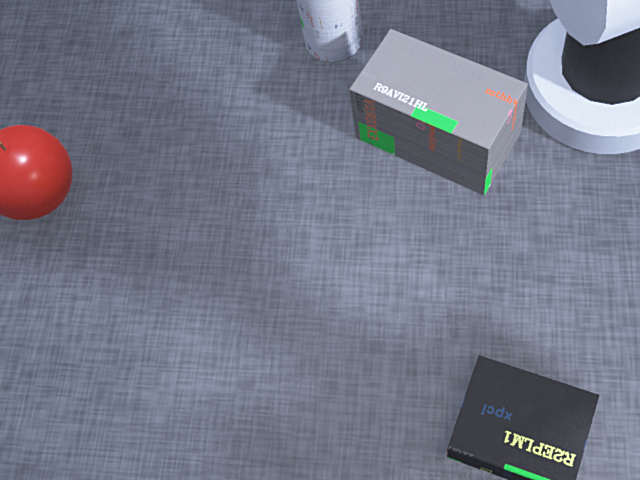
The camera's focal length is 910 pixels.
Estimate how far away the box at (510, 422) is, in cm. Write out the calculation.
Physical size ~ 8.7 cm
Edge pixels: (461, 406), (584, 447)
Apparent size = sqrt((584 - 461)**2 + (447 - 406)**2) = 130 px
Distance = focal length * physical size / apparent size = 910 * 8.7 / 130 = 60.9 cm
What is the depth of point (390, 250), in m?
0.735
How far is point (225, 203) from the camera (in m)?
0.772
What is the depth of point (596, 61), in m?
0.692
